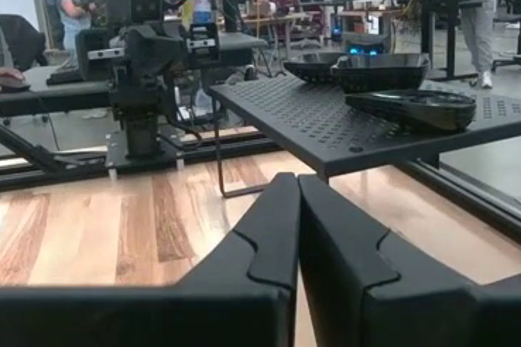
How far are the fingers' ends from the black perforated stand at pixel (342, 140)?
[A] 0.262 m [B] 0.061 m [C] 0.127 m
A

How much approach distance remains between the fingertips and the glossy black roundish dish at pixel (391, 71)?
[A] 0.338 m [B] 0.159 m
A

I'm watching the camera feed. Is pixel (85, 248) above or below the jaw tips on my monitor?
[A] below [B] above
A

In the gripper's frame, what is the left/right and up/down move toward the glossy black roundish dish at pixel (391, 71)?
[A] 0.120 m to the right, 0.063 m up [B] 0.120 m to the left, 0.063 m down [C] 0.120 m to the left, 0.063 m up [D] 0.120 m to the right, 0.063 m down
D

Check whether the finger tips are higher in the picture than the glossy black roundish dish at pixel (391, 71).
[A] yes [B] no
B

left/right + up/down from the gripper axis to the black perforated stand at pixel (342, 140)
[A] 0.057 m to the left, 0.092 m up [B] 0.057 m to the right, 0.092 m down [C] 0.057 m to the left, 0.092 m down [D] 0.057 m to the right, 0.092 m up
B

